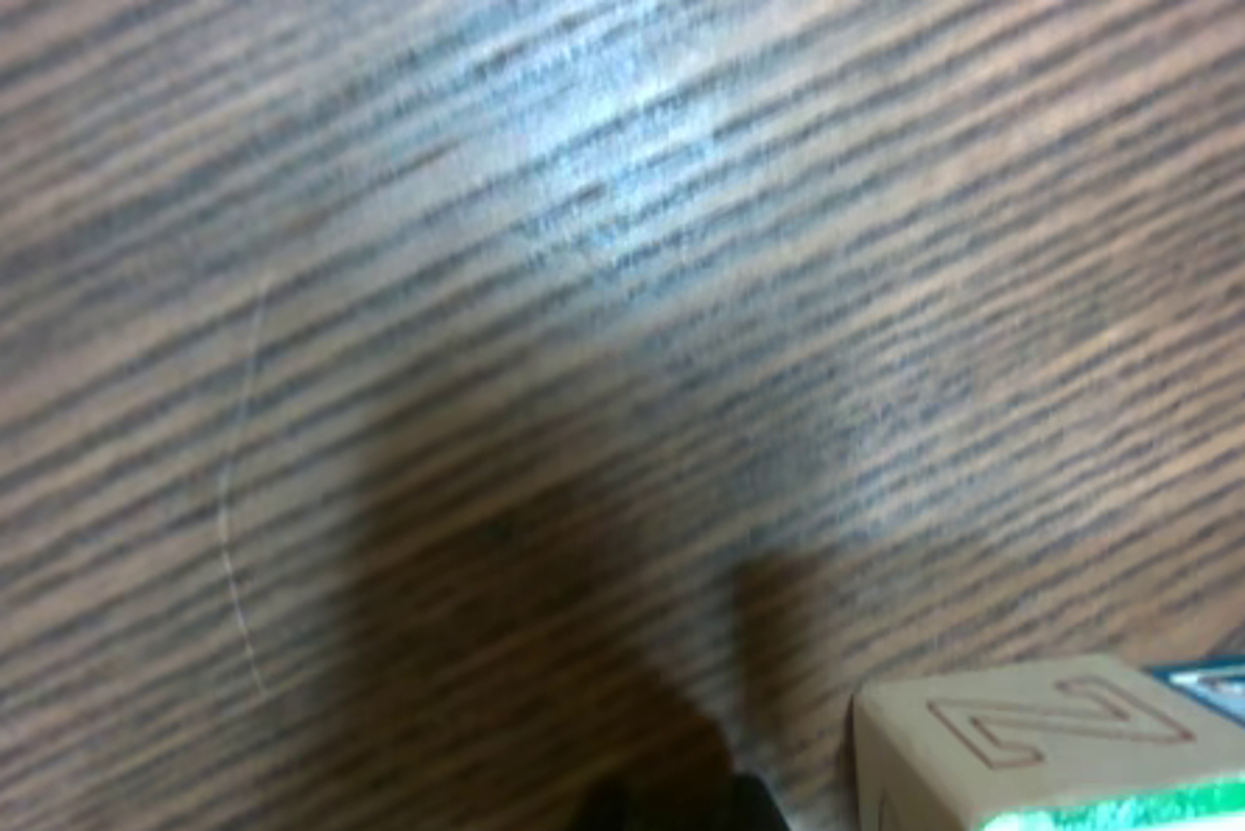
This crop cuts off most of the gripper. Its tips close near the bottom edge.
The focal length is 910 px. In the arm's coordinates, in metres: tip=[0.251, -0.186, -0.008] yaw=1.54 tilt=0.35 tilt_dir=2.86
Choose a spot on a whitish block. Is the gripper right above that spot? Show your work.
Whitish block: at (1092, 826)
Spot straight below the gripper: (653, 815)
Offset right in the picture ≈ 0.031 m
Offset up in the picture ≈ 0.013 m
Picture right, in the arm's axes = (cos(yaw), sin(yaw)) = (cos(1.54), sin(1.54)) = (0.031, 1.000)
Picture up, in the arm's axes = (-sin(yaw), cos(yaw)) = (-1.000, 0.031)
Move = offset right × picture right + offset up × picture up = 0.031 × (0.031, 1.000) + 0.013 × (-1.000, 0.031) = (-0.012, 0.031) m
New position = tip + move = (0.251, -0.186) + (-0.012, 0.031) = (0.239, -0.155) m
Length of the move = √((-0.012)² + 0.031²) = 0.033 m
Lined up (within 0.02 m)? 0.033 ≥ 0.02, so no
